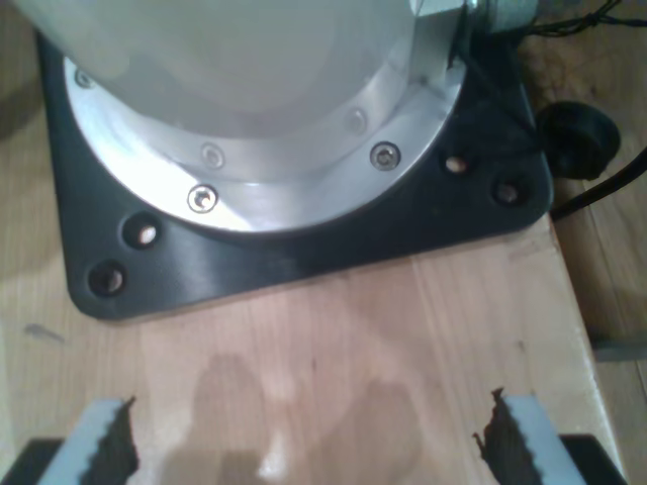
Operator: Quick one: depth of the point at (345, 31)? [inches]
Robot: 4.8 inches
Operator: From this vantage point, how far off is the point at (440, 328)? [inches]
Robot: 7.2 inches
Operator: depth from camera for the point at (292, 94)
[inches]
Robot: 5.4 inches
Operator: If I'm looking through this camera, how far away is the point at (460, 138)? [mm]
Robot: 188 millimetres
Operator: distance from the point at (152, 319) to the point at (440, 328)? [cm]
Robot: 8.7 centimetres
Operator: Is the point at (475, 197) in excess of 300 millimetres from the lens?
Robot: no
